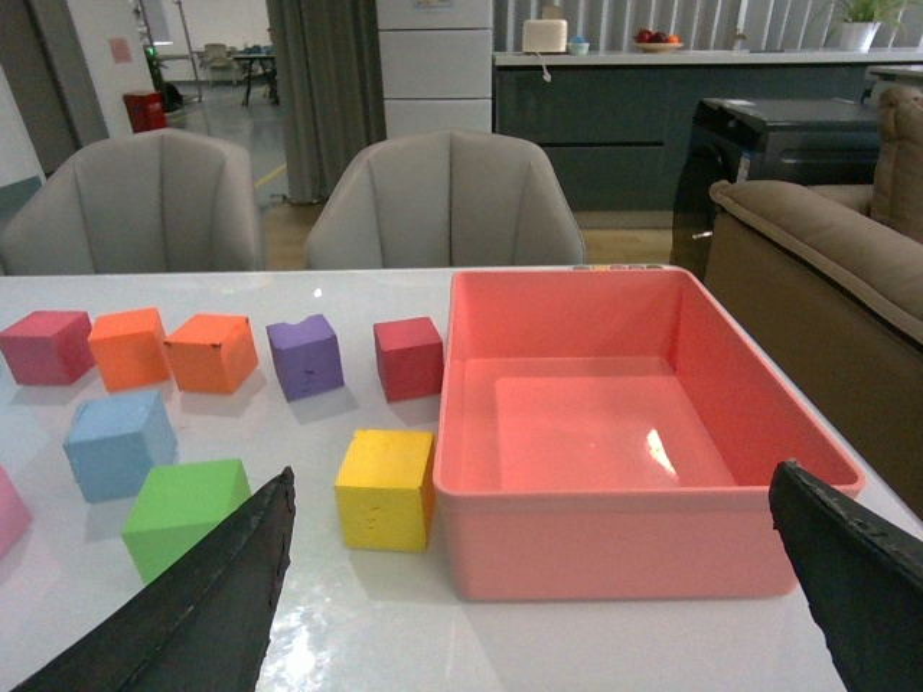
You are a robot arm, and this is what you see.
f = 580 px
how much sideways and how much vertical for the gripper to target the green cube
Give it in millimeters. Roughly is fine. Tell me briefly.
191 mm left and 201 mm down should do it.
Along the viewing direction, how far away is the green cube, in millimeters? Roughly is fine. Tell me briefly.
About 373 mm from the camera.
